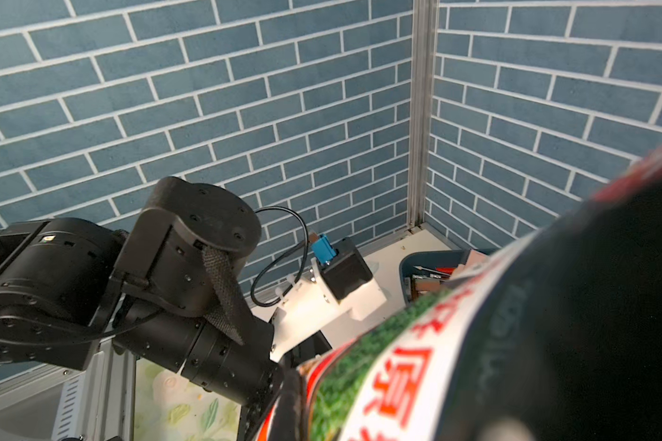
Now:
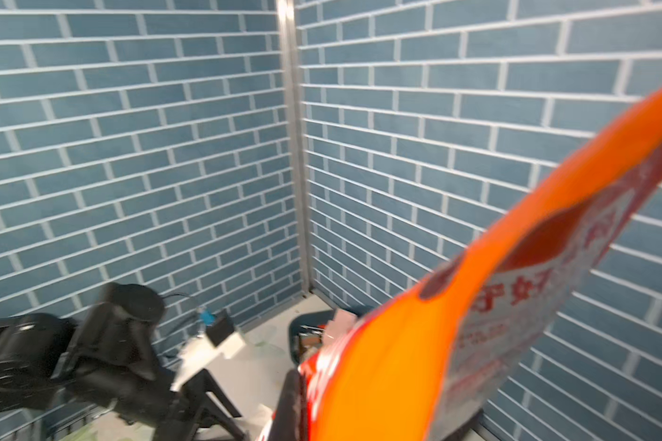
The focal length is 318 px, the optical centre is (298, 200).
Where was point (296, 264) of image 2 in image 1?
[402, 191]
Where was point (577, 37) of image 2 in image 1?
out of view
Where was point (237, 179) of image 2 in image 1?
[340, 72]
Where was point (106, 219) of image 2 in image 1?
[185, 117]
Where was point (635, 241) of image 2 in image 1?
out of view
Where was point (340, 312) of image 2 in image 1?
[472, 255]
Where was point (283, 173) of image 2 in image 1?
[400, 68]
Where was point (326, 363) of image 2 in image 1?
moved
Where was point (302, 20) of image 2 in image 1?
out of view
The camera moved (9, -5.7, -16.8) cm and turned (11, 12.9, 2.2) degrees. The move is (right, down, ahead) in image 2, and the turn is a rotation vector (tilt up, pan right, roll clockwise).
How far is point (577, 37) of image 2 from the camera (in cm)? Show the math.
In image 1: out of view, so can't triangulate
Estimated depth ≈ 36.7 cm
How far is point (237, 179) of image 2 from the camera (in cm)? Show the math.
In image 1: (340, 72)
Lens distortion: small, but non-square pixels can throw off triangulation
Estimated depth ≈ 81.4 cm
